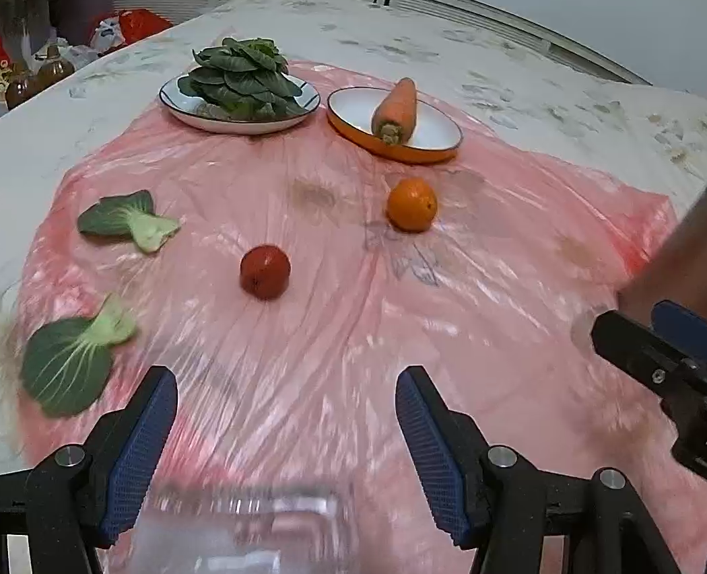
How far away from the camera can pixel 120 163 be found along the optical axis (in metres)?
0.314

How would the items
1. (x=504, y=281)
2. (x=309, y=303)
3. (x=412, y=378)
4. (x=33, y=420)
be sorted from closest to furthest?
1. (x=412, y=378)
2. (x=33, y=420)
3. (x=309, y=303)
4. (x=504, y=281)

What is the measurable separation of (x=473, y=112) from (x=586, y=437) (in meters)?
0.507

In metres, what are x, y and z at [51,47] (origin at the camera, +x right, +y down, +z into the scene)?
(-1.047, -0.870, 0.999)

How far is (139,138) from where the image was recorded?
348mm

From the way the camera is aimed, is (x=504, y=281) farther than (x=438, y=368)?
Yes

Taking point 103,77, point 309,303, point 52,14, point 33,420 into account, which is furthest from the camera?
point 52,14

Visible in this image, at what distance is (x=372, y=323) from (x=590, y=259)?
28.2 cm

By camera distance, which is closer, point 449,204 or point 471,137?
point 449,204

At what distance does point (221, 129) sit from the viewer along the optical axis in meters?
0.385

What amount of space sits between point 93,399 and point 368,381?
0.515ft

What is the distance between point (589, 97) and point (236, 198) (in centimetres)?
114.1

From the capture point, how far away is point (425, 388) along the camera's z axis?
10.1cm

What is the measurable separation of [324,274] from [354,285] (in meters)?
0.022

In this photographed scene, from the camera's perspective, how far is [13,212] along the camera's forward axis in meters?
0.258

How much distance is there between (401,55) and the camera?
0.745 m

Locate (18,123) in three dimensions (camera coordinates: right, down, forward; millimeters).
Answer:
(-411, -206, 360)

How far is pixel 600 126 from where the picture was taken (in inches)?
31.63

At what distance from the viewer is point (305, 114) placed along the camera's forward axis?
1.372 ft

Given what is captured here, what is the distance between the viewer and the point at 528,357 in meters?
0.282

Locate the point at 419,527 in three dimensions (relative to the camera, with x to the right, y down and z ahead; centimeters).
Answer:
(3.8, 12.3, 18.6)

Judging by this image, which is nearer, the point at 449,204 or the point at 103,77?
the point at 449,204

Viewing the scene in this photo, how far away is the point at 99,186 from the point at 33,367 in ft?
0.567
